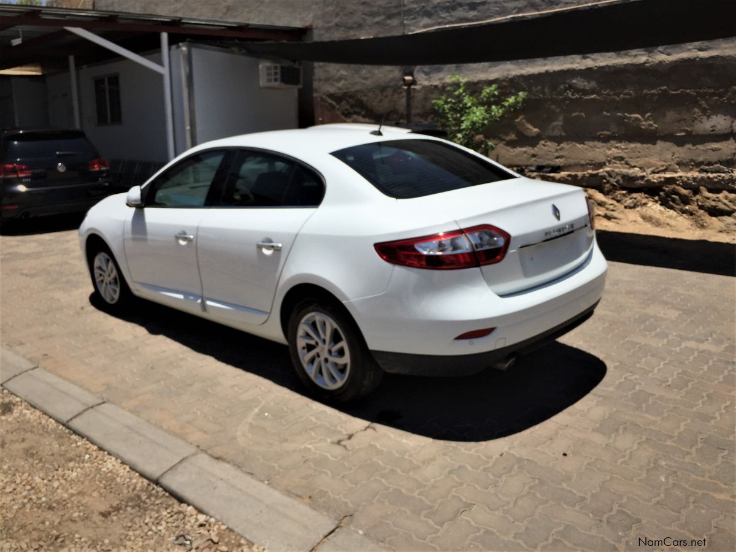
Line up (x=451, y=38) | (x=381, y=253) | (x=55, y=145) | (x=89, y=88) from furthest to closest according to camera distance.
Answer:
(x=89, y=88)
(x=55, y=145)
(x=451, y=38)
(x=381, y=253)

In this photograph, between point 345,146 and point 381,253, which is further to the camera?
point 345,146

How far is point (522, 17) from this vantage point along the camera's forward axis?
759 centimetres

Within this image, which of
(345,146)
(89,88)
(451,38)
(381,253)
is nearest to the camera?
(381,253)

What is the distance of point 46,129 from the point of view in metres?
10.6

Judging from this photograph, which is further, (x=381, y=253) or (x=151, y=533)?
(x=381, y=253)

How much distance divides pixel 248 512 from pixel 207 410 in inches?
46.8

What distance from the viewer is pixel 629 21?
6.62 m

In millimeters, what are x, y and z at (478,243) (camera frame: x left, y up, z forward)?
(-577, 168, 3586)

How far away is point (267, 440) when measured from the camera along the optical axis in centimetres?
380

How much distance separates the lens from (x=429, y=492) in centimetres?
327

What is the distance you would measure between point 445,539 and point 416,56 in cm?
750

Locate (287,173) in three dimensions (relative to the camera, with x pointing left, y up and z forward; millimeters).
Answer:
(518, 656, 4418)

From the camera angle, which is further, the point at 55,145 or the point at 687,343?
the point at 55,145

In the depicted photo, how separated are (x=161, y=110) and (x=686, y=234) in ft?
34.8

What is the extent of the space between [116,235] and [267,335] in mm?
1951

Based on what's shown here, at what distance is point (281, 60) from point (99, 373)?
1041cm

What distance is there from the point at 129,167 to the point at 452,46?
8.76 m

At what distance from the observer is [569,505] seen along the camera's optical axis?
3135 millimetres

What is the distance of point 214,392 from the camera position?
4477 millimetres

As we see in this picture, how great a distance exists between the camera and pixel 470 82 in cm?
1134

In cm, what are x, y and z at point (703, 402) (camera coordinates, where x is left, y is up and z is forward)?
(-203, -76, 417)

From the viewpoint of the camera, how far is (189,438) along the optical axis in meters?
3.85
